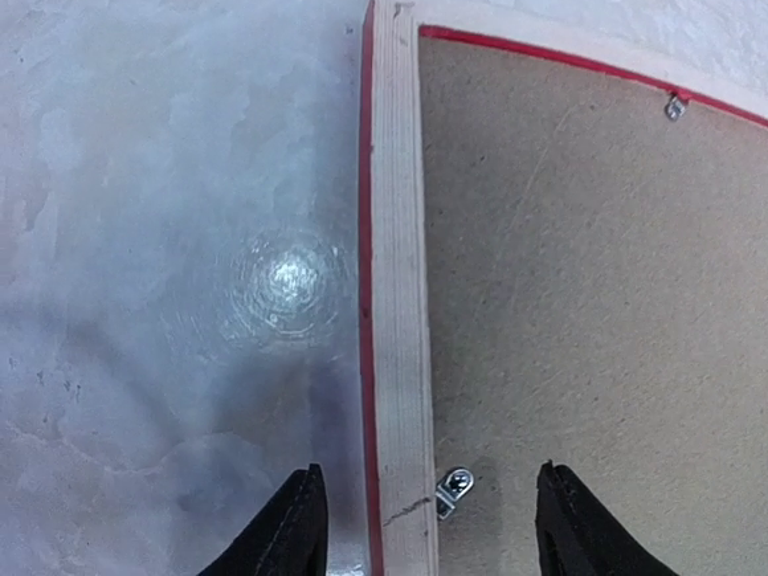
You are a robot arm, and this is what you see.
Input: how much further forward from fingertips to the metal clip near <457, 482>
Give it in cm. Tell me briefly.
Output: Around 2.0 centimetres to go.
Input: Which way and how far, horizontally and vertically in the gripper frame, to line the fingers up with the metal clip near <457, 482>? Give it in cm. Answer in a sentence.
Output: It's 0.8 centimetres right and 2.4 centimetres down in the gripper's frame.
